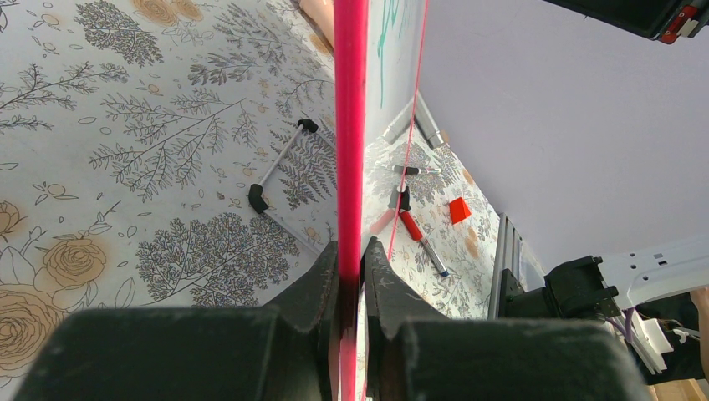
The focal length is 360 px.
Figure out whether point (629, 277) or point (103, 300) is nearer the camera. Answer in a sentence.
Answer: Of point (629, 277) and point (103, 300), the one nearer the lens is point (103, 300).
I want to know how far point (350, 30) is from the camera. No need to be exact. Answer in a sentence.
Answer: The depth of point (350, 30) is 7 cm.
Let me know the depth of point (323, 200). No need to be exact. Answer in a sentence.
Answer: Along the camera's viewing axis, point (323, 200) is 37 cm out.
